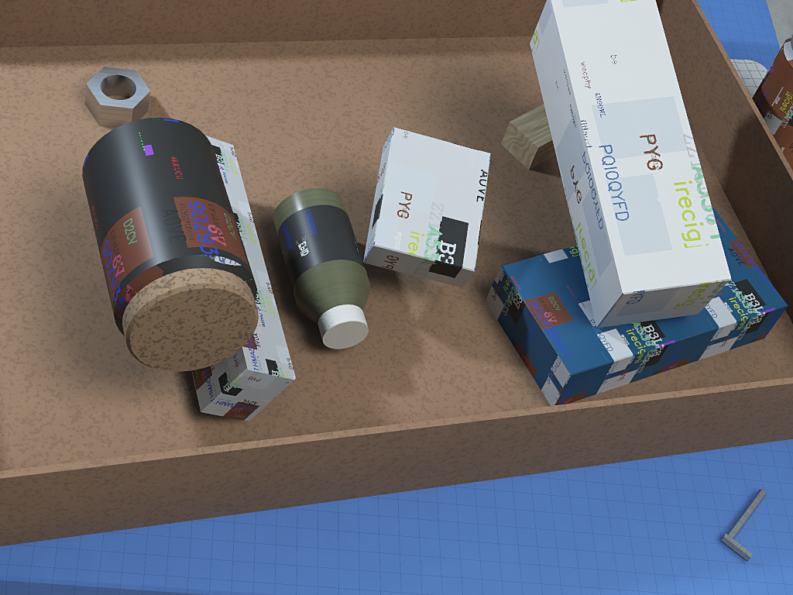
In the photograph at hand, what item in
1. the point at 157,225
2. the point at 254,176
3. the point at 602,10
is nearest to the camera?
the point at 157,225

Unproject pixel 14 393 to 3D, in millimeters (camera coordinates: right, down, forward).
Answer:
(-229, 57, 835)

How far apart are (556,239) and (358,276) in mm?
188

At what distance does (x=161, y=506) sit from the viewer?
0.789 metres

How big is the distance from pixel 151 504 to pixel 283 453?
81mm

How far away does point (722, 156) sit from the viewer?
3.538ft

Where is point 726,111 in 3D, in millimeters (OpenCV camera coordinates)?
(253, -143, 1070)

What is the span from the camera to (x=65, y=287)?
89.0 centimetres

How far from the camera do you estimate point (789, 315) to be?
3.326 feet

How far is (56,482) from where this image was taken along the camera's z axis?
737mm

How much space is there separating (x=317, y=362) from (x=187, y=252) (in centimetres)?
16.2

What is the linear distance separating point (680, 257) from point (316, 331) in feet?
0.781

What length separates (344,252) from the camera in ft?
2.936

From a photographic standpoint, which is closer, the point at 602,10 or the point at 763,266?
the point at 602,10

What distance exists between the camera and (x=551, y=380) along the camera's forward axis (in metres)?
0.907

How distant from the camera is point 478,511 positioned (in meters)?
0.860

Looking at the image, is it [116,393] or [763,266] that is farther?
[763,266]
